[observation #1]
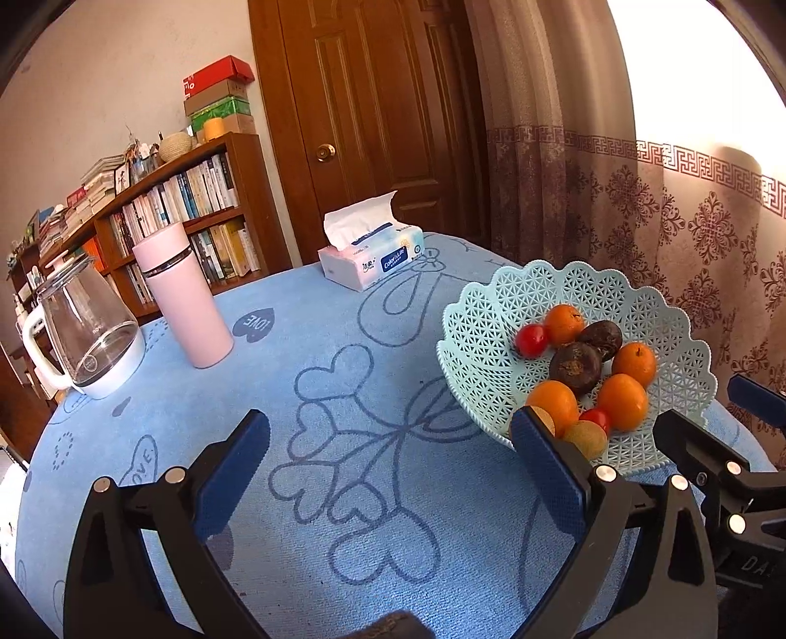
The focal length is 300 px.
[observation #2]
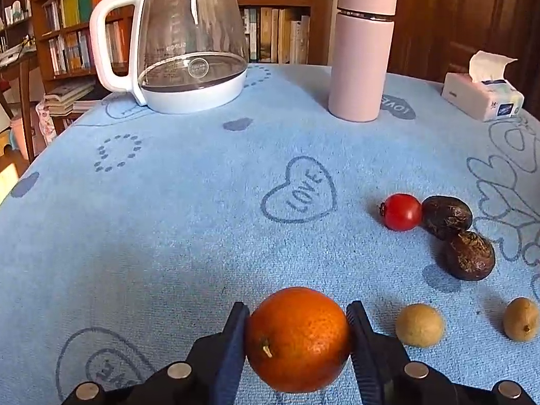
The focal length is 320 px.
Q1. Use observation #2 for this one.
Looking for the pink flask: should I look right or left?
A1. right

